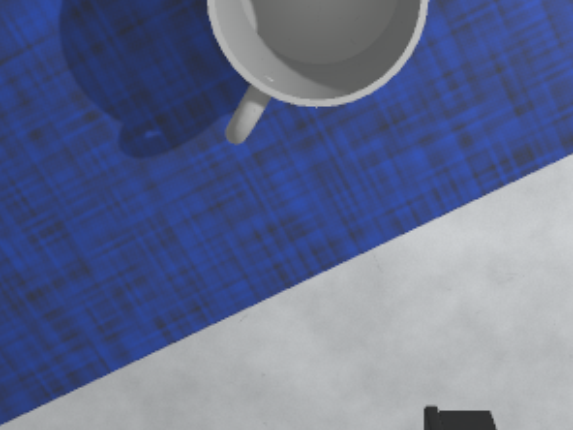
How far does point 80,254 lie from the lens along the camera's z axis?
469mm

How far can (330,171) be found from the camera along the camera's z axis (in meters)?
0.446

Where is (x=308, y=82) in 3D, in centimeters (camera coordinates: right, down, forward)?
(1.0, -6.1, 36.9)

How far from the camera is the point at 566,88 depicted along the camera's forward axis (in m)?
0.424

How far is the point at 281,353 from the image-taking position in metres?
0.488

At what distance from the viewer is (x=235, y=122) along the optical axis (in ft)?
1.161

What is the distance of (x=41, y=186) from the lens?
1.498 ft

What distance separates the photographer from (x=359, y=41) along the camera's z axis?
0.418 meters

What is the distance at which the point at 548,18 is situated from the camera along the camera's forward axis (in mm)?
413

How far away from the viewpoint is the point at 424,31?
0.418m
